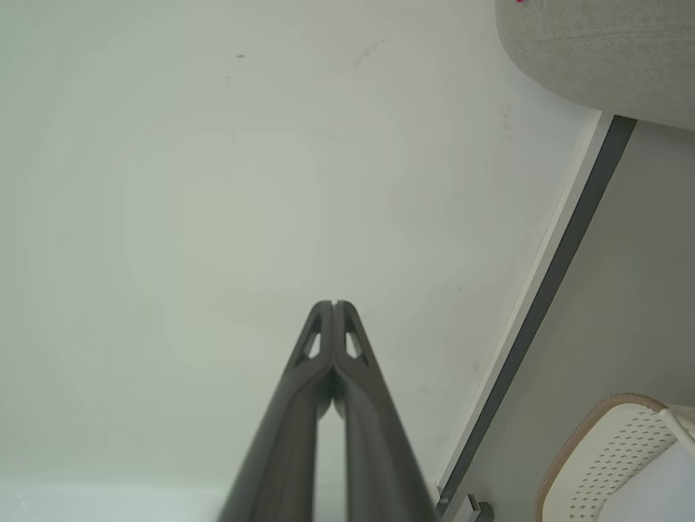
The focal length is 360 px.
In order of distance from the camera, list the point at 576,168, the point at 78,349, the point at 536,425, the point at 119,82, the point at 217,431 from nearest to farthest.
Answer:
the point at 119,82 < the point at 576,168 < the point at 78,349 < the point at 536,425 < the point at 217,431

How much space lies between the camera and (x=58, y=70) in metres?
0.456

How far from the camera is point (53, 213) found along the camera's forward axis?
0.539 m

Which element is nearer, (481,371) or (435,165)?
(435,165)

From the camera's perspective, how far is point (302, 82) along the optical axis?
495mm

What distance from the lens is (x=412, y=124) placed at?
20.97 inches

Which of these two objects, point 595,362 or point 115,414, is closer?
point 595,362

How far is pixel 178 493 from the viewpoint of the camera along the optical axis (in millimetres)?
908

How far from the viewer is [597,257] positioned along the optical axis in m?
0.607

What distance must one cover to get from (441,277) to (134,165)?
0.537m

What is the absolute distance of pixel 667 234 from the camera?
49.2 centimetres

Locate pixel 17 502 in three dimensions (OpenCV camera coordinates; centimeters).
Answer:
(-94.7, 68.9, 87.9)

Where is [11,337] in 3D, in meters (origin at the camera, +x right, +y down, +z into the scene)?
(-0.646, 0.145, 0.629)

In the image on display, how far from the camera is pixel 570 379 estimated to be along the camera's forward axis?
63.5cm

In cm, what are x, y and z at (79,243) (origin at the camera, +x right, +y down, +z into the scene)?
(-44.4, -3.0, 56.5)

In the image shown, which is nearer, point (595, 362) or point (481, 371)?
point (595, 362)

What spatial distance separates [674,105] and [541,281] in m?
0.483

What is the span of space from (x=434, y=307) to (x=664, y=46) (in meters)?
0.538

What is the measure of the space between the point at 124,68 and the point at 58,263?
342mm

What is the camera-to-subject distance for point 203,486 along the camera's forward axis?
903 millimetres

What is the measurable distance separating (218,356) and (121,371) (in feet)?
0.678

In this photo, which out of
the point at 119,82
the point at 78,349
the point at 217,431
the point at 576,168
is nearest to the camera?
the point at 119,82

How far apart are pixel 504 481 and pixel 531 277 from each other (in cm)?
49.8
